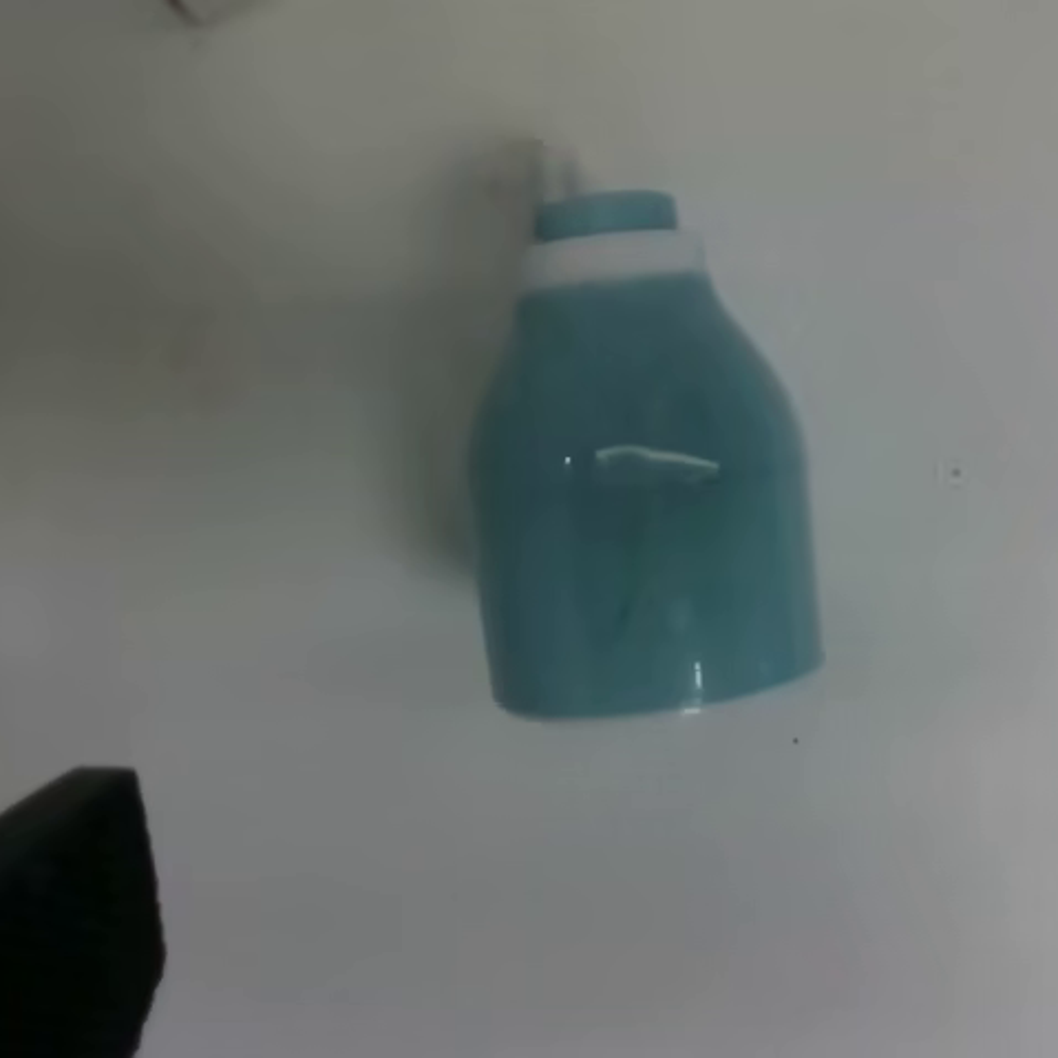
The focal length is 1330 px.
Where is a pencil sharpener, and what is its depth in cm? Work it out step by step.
Pixel: (643, 531)
Endpoints: (615, 189), (656, 711)
Size in pixels = sqrt((656 - 615)^2 + (711 - 189)^2) = 524 px
Real size: about 8.7 cm
Depth = focal length * real size / size in pixels = 1330 * 8.7 / 524 = 22.1 cm
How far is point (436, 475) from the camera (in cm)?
29.6
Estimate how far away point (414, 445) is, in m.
0.296
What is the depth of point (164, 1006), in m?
0.307
